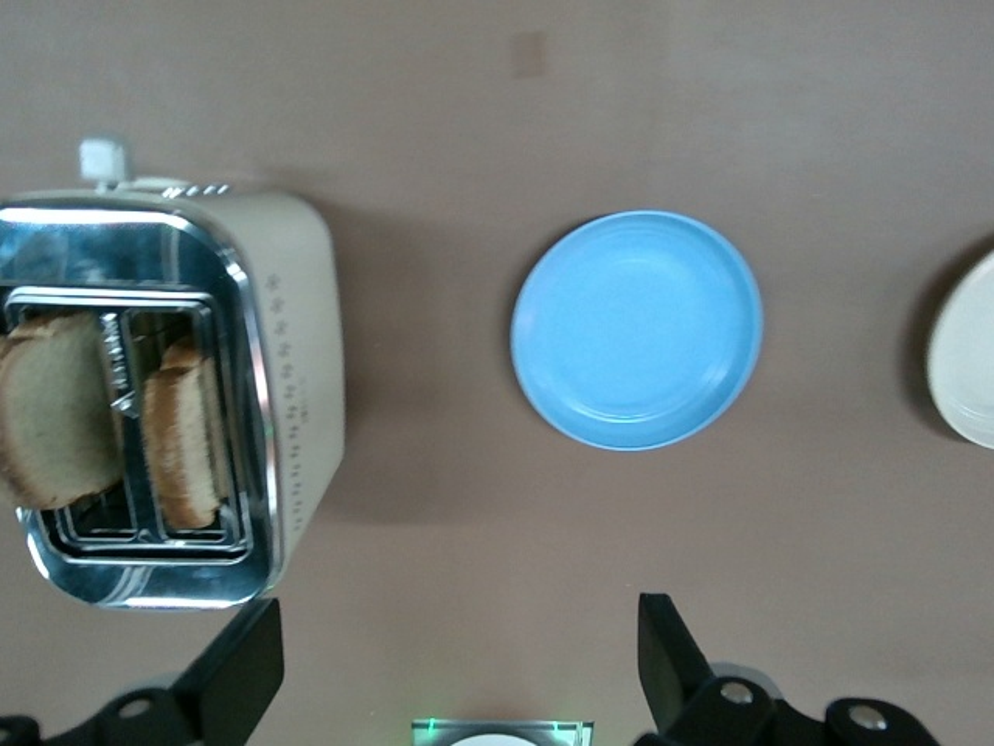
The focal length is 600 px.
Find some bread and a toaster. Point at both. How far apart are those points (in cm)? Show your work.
Bread: pixel (59, 454), depth: about 31.8 cm
Toaster: pixel (219, 268), depth: about 30.3 cm
Offset in the image plane: about 13.4 cm
Depth offset = 31.8 - 30.3 = 1.5 cm
Total distance = sqrt(offset in the image plane^2 + depth offset^2) = sqrt(13.4^2 + 1.5^2) = 13.5 cm
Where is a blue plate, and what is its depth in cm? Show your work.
Location: (637, 327)
Edges: (511, 331), (761, 331)
Size in pixels = 761 - 511 = 250 px
Actual size: about 20.3 cm
Depth = focal length * actual size / size in pixels = 600 * 20.3 / 250 = 48.7 cm
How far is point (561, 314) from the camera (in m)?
0.493
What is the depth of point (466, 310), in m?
0.498
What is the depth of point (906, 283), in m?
0.497
